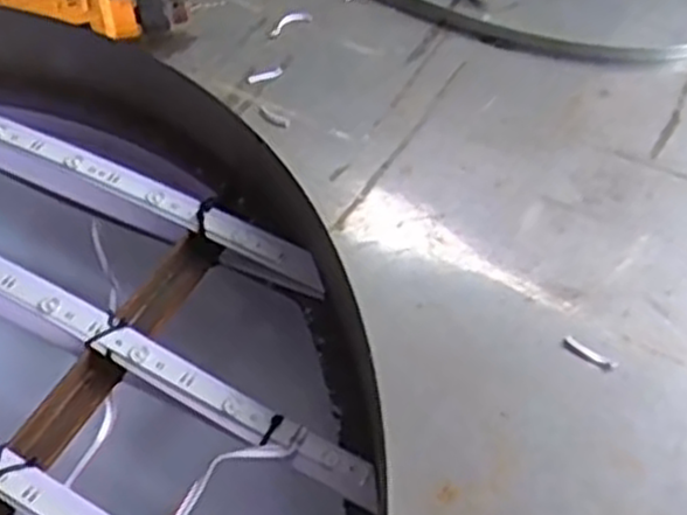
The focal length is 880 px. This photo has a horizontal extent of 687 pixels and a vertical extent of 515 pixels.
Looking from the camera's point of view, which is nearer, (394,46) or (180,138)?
(180,138)

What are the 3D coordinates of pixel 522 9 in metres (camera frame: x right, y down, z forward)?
(0.221, -0.305, 1.076)

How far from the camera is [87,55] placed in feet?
2.592

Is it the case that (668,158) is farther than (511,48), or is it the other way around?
(511,48)

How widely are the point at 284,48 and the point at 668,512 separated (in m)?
0.624

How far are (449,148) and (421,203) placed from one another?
0.081m

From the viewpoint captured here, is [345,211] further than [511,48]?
No

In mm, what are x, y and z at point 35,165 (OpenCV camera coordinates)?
(-256, -77, 731)

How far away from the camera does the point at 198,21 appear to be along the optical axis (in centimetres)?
100.7

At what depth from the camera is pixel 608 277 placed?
2.625 feet

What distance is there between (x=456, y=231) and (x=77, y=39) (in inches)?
15.22

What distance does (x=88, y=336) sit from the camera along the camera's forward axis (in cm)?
63.4

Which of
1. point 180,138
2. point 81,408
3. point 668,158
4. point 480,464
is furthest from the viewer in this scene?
point 668,158

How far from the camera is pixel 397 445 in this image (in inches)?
26.80

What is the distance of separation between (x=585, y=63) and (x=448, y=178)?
219 mm

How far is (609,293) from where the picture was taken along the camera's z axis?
2.595ft

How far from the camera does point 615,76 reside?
94.1 cm

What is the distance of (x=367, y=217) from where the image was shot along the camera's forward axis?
831 mm

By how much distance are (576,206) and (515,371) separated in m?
0.200

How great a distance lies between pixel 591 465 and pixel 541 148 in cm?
34.7

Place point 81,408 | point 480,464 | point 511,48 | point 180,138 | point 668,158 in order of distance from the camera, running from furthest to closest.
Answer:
point 511,48 > point 668,158 > point 180,138 > point 480,464 > point 81,408

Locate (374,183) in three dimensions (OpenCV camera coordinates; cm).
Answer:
(3.1, -7.3, 86.7)

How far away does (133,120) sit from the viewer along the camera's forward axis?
0.824 metres
